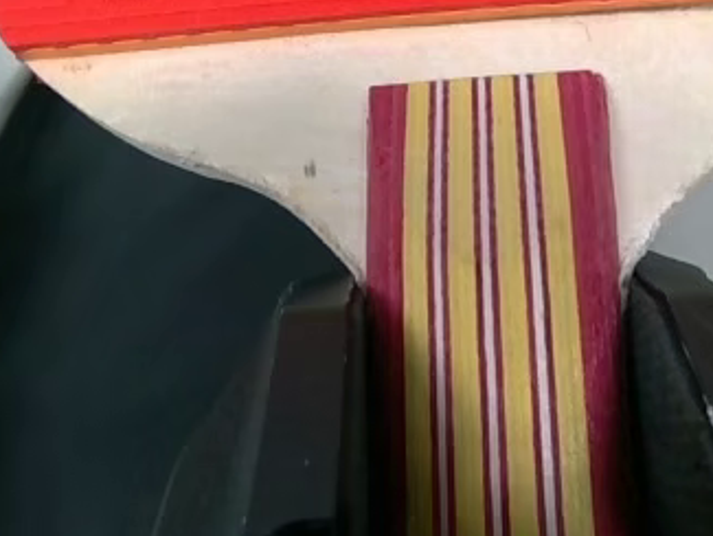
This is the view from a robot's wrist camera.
Operator: Where along the depth axis is the spot at pixel (689, 324), counting from the camera? No need to be exact. Don't use digits.
Robot: Seven centimetres
Operator: Of the two, the spot at pixel (257, 62) and the spot at pixel (692, 284), which one is farther back?
Robot: The spot at pixel (257, 62)
Operator: Range to the striped wooden handle at (490, 330)? No need to be exact. Don't use digits.
Robot: Eight centimetres
Operator: Give me the range from the camera to the spot at pixel (404, 293). No need to be exact. Don't use digits.
Robot: Eight centimetres
Operator: How far does the camera sit from the spot at pixel (646, 192)? No need to be exact. Don't use digits.
Robot: Nine centimetres
Operator: The spot at pixel (639, 132) — depth? No need to be exact. Don't use digits.
Robot: Nine centimetres
Operator: Does the spot at pixel (323, 187) sit beyond the 5 centimetres mark from the camera?
Robot: Yep
Operator: Distance of the spot at pixel (257, 62) relative to the spot at pixel (646, 192)? No need to be exact. Don't use digits.
Robot: Five centimetres
